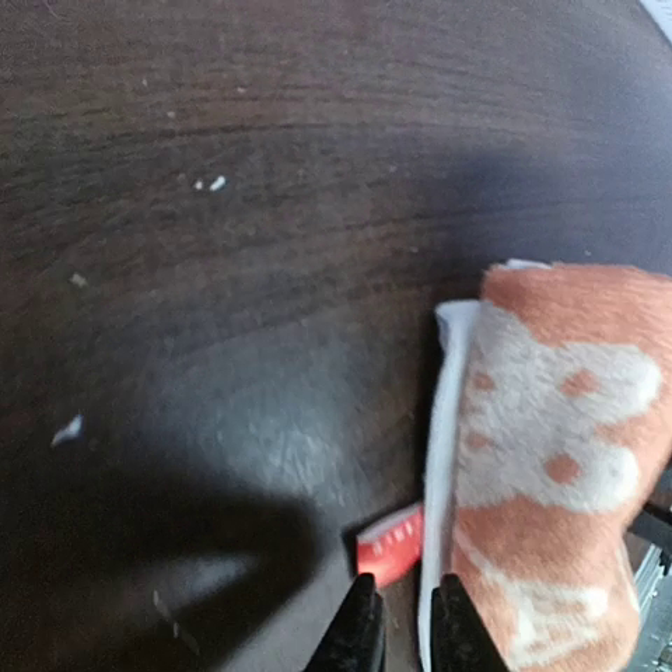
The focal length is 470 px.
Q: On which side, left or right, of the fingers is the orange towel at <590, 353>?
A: Right.
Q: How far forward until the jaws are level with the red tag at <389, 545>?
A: 1.7 cm.
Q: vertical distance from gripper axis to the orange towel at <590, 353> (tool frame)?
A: Up by 4.7 cm.
